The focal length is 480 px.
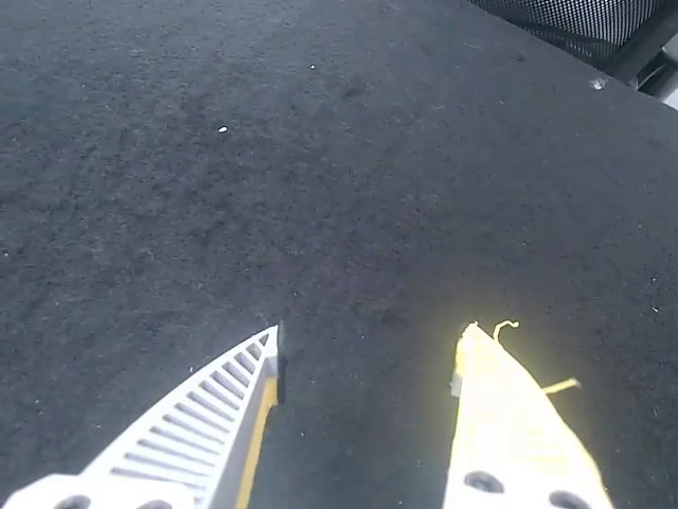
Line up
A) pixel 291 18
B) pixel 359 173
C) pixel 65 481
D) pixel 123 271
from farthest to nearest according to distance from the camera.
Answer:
1. pixel 291 18
2. pixel 359 173
3. pixel 123 271
4. pixel 65 481

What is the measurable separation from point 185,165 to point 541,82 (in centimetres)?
25.2

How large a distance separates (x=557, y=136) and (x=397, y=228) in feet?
0.47

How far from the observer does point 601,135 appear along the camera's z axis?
31.9cm

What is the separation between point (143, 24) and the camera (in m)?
0.27

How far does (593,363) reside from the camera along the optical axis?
0.23 meters

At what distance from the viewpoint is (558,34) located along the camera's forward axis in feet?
1.72

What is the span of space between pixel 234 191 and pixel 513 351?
0.483ft

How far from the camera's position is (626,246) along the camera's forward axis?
27.0cm

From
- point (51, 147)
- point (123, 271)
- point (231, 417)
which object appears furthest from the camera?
point (51, 147)

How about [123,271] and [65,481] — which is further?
[123,271]

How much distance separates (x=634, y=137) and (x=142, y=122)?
311 millimetres

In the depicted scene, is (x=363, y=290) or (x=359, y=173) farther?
(x=359, y=173)

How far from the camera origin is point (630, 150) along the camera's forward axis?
318 millimetres

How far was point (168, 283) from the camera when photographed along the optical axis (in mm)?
196

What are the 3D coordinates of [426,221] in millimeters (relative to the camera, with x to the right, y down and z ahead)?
(51, -14, 245)

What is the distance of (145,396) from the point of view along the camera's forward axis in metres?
0.17

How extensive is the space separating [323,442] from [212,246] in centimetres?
9.3

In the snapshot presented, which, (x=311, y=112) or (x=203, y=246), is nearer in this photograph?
(x=203, y=246)

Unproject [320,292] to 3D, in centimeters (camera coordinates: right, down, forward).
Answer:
(-0.3, 1.9, 21.0)

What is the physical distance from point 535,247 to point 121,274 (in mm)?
201

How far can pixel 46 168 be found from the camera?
0.693 ft

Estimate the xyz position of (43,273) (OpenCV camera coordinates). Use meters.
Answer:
(-0.110, 0.010, 0.187)
